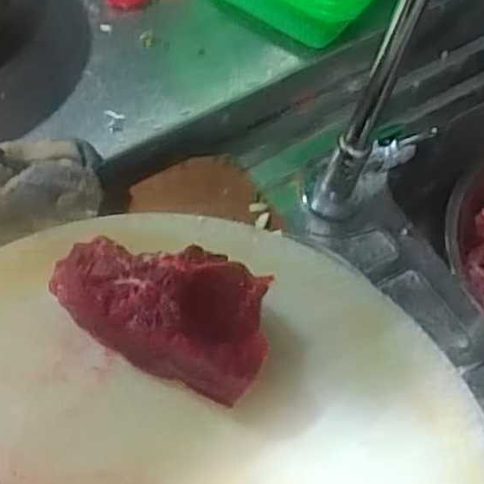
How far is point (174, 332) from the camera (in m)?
0.37
